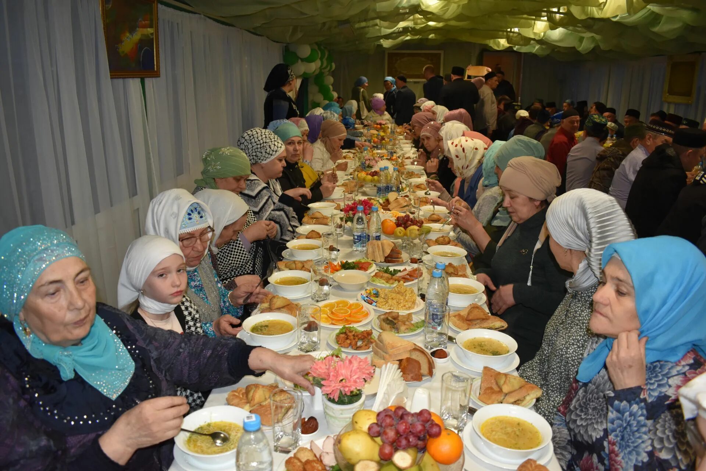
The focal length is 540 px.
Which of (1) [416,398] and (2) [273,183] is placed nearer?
(1) [416,398]

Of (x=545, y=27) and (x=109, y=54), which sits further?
(x=545, y=27)

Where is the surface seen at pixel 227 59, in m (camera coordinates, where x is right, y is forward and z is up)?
(-1.80, 7.64, 2.52)

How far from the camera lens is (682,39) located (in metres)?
8.81

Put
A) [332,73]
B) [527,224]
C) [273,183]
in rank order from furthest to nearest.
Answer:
1. [332,73]
2. [273,183]
3. [527,224]

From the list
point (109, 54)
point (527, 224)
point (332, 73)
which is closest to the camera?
point (527, 224)

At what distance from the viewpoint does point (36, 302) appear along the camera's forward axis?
1.48 m

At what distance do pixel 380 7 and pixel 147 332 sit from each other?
9132 millimetres

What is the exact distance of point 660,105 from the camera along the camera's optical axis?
11844mm

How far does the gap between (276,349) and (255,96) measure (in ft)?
25.5

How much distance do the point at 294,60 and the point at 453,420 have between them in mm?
10416

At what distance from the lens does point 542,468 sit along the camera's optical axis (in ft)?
4.84

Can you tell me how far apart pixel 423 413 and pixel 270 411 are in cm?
60

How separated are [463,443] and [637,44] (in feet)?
32.1

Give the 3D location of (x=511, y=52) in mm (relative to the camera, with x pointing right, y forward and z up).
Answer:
(5851, 19750, 6760)

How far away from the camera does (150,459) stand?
1.73 m

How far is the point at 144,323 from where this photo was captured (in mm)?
1949

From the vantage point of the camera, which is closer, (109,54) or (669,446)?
(669,446)

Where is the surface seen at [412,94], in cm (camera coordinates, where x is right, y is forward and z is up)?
(143, 1288, 338)

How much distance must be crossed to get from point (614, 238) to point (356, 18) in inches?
337

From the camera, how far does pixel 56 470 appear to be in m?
1.47

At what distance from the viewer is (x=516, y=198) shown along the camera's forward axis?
315 centimetres

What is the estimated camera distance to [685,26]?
25.6 feet
